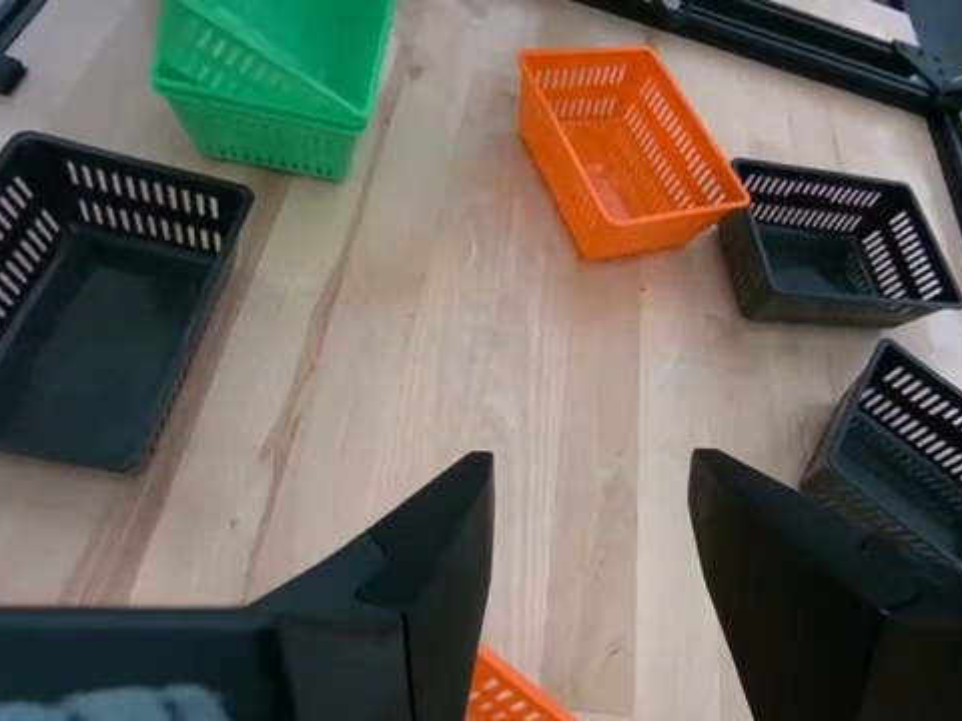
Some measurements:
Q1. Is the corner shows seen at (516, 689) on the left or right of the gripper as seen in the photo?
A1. Left

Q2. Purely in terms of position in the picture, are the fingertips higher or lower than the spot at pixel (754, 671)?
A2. Higher

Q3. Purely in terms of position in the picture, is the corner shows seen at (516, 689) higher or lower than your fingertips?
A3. Lower

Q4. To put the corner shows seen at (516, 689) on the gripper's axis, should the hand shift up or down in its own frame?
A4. Down

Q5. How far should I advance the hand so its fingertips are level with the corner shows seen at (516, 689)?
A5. 10.1 centimeters

